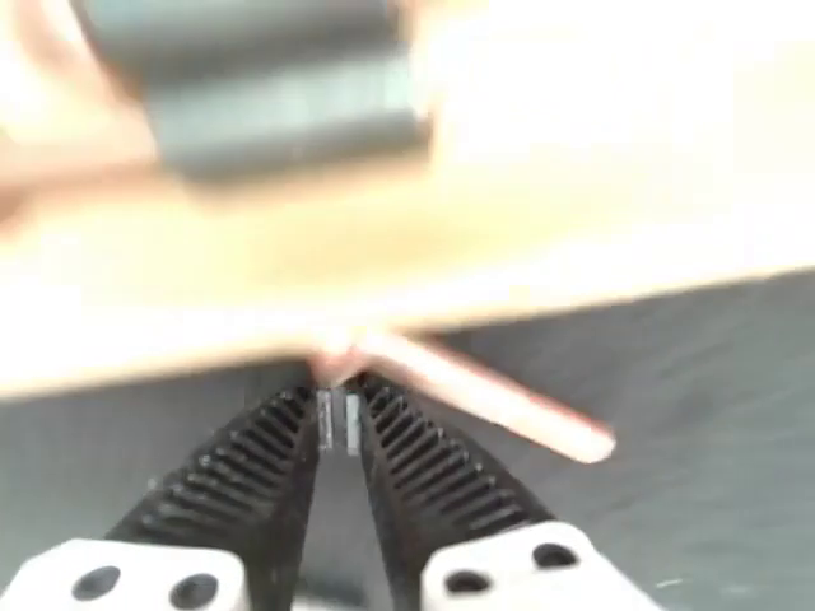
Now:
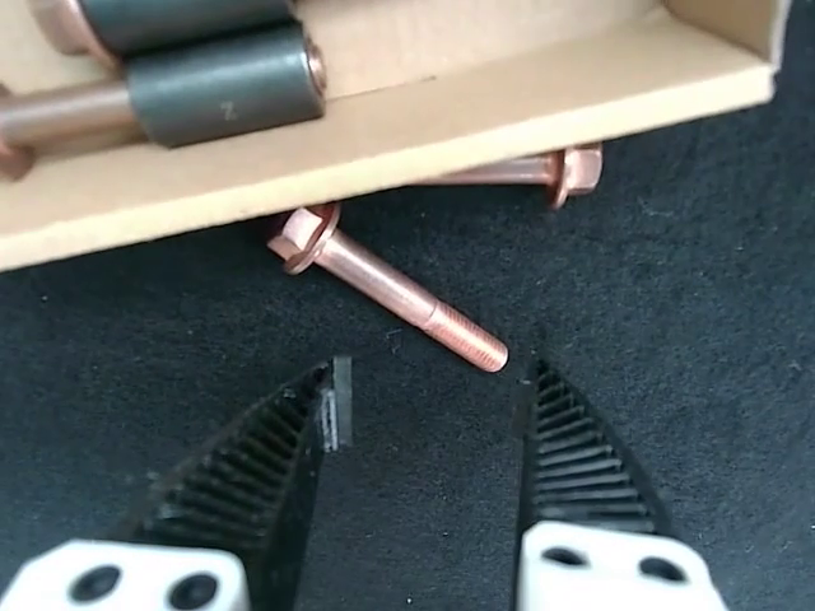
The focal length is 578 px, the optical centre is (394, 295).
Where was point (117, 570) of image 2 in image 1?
on the gripper
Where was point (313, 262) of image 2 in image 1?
moved
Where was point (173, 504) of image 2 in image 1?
on the gripper
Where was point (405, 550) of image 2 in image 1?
out of view
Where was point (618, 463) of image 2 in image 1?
on the gripper
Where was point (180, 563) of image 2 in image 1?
on the gripper
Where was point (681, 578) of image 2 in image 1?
on the gripper
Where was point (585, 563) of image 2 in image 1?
on the gripper
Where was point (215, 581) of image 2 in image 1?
on the gripper
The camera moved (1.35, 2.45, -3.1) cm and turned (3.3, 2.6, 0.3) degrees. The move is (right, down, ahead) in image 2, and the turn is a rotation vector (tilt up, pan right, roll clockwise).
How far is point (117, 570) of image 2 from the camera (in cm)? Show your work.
Match in image 1: it moves with the camera, so can't triangulate
Estimated depth ≈ 7.3 cm
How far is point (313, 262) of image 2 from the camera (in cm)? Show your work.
Match in image 1: it moved, so can't triangulate
Estimated depth ≈ 13.9 cm
